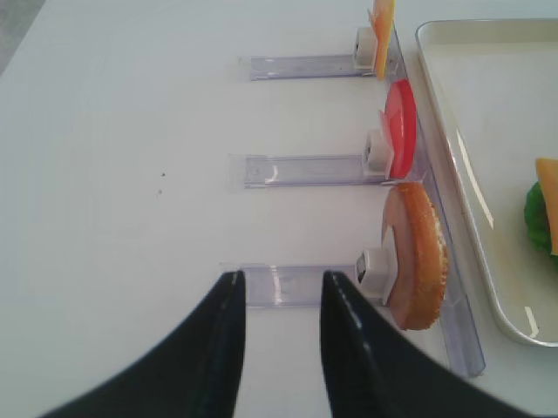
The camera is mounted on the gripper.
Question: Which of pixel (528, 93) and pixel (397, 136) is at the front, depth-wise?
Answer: Pixel (397, 136).

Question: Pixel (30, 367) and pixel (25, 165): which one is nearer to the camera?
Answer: Pixel (30, 367).

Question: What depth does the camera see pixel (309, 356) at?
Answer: 313 millimetres.

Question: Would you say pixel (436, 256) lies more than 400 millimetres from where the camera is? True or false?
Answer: False.

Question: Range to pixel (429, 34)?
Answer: 495 millimetres.

